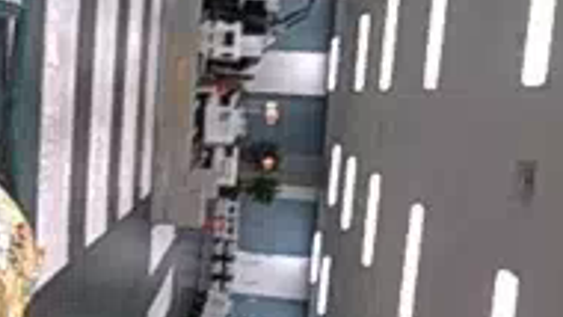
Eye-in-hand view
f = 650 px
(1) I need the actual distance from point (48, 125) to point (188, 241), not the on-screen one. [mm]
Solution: 7598 millimetres.
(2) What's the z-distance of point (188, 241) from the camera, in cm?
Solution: 1057.5 centimetres.
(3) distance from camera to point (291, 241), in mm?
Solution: 12181 millimetres.
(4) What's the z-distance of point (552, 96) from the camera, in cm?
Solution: 395.1 centimetres.
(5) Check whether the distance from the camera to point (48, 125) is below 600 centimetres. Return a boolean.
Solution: True
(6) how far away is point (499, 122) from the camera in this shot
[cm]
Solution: 475.3 centimetres.
